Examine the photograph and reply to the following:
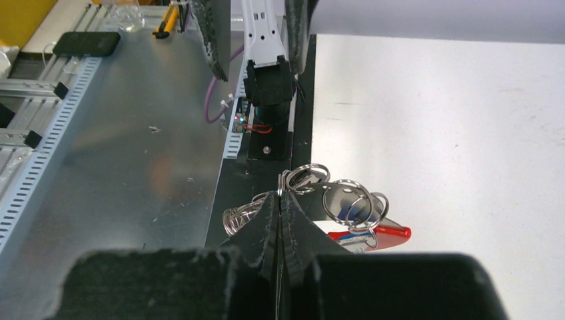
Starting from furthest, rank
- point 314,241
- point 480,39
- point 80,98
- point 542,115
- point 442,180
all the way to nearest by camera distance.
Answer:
point 480,39 → point 80,98 → point 542,115 → point 442,180 → point 314,241

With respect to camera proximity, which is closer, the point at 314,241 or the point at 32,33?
the point at 314,241

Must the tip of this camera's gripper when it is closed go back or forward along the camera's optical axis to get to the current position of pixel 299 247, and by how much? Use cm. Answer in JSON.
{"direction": "back", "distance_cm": 7.1}

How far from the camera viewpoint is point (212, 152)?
54.5 centimetres

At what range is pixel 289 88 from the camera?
1.509 feet

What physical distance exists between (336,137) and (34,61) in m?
2.156

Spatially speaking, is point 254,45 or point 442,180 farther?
point 442,180

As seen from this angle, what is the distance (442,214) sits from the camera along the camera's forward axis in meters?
0.477

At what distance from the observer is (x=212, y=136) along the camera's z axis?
0.561 meters

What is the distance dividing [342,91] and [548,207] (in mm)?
411

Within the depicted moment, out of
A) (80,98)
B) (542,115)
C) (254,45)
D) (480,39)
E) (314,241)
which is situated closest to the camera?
(314,241)

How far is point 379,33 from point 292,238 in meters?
0.733

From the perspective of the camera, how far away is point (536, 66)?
617mm

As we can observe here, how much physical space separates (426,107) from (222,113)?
0.411 m

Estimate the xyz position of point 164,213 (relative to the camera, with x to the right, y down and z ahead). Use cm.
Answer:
(-20.3, 8.8, 49.3)

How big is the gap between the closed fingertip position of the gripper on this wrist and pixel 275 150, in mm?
388

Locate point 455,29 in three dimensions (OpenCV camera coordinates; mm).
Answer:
(406, -313, 671)

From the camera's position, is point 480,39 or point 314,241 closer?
point 314,241

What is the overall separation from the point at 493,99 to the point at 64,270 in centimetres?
84.4

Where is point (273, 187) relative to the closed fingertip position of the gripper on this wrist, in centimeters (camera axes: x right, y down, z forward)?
(-1.5, 2.6, 35.9)

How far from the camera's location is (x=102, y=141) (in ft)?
1.853

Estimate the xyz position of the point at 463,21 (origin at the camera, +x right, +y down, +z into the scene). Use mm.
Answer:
(415, -324, 655)

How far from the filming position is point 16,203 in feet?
1.677

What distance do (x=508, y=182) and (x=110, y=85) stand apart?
32.09 inches

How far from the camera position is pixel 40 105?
61.2cm

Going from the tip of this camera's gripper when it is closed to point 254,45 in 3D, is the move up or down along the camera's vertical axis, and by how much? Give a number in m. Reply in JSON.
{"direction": "up", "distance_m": 0.195}

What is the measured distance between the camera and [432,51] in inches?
25.38
